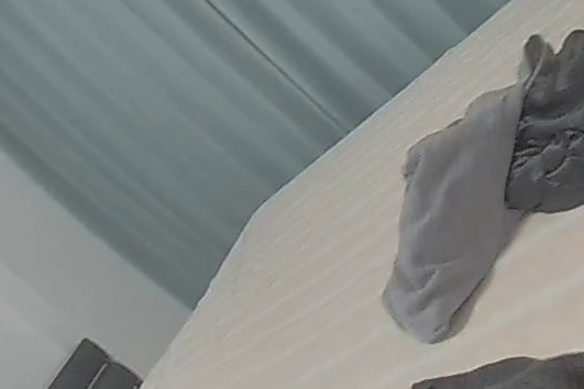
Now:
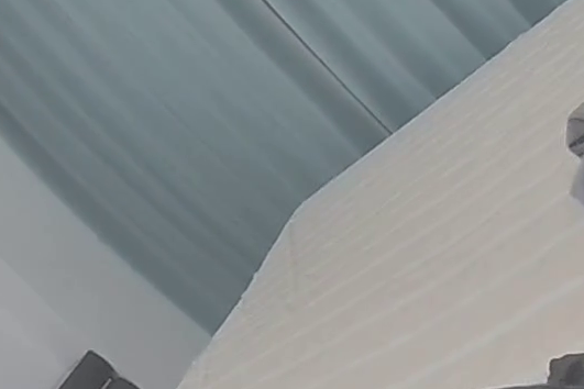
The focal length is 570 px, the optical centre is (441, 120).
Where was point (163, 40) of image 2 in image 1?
[126, 49]
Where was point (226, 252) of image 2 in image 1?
[205, 243]
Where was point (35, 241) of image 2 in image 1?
[28, 238]
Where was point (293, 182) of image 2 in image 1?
[259, 180]
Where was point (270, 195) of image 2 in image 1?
[239, 191]
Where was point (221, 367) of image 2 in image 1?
[165, 382]
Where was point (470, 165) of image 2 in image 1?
[362, 212]
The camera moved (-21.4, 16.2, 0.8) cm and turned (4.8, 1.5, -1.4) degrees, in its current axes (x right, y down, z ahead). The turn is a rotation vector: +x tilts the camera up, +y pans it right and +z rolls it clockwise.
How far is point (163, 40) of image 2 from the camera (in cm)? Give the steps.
In image 1: (126, 49)
Lens distortion: too large to triangulate
Estimated depth ≈ 195.8 cm
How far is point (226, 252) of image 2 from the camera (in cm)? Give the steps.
In image 1: (205, 243)
Lens distortion: too large to triangulate
Estimated depth ≈ 237.4 cm
